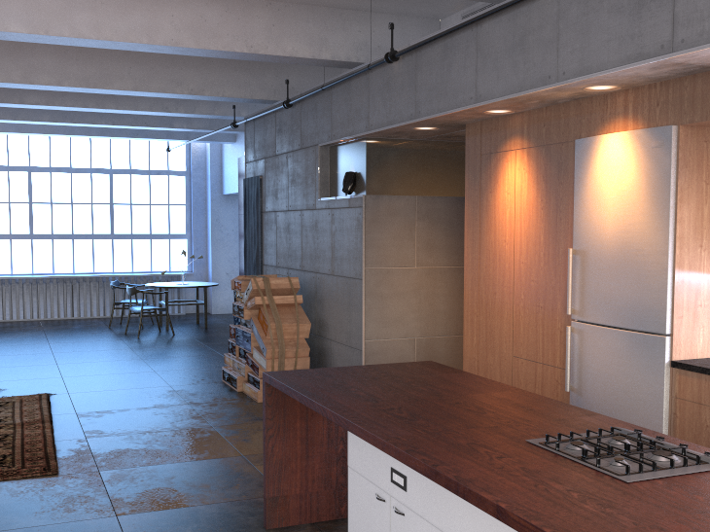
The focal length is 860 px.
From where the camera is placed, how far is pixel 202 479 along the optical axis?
20.5 feet

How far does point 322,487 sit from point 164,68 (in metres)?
6.94

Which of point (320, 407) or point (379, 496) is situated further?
point (320, 407)

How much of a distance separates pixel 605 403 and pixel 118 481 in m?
3.48

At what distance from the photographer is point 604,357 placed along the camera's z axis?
18.2 ft

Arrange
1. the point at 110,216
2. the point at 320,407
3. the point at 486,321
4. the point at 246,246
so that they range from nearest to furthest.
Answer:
the point at 320,407 < the point at 486,321 < the point at 246,246 < the point at 110,216

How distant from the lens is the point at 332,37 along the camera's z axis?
8546 mm

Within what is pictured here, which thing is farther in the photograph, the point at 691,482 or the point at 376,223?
the point at 376,223

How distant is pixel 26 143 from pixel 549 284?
539 inches

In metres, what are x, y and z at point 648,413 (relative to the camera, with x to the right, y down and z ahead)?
(1.80, 0.91, 5.19)

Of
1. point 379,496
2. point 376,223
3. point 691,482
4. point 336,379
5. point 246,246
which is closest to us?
point 691,482

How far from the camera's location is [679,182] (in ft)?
16.5

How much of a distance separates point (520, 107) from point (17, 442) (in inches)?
195

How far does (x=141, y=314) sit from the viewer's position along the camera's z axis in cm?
1440

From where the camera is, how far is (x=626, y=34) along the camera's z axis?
4.71 m

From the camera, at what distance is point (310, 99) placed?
9612 millimetres

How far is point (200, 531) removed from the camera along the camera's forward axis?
519 cm

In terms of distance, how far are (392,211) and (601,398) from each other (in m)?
3.36

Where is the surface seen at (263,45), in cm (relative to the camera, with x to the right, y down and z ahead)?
(-87, -209, 829)

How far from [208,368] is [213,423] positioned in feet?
10.6

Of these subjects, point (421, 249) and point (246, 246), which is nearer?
point (421, 249)

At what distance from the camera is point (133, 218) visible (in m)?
18.0

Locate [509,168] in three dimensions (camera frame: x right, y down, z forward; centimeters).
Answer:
(121, -76, 674)
